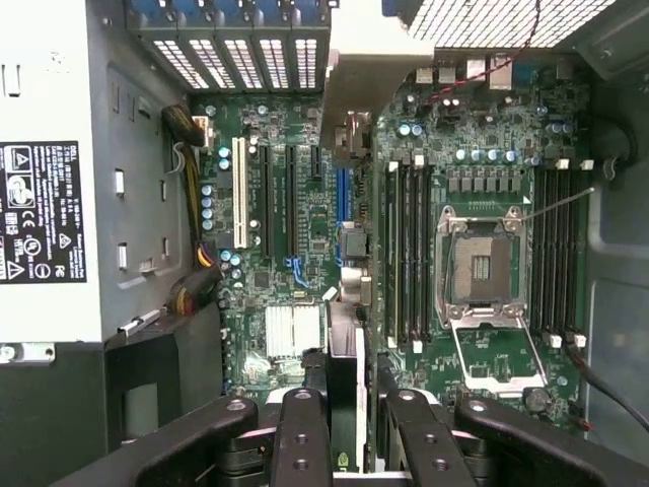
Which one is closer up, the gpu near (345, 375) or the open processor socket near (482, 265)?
the gpu

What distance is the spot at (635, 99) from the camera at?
284 millimeters

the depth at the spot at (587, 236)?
334 millimeters

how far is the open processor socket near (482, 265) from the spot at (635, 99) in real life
159 millimeters

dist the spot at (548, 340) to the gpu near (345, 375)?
268 millimeters

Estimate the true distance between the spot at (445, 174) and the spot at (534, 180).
75 millimeters

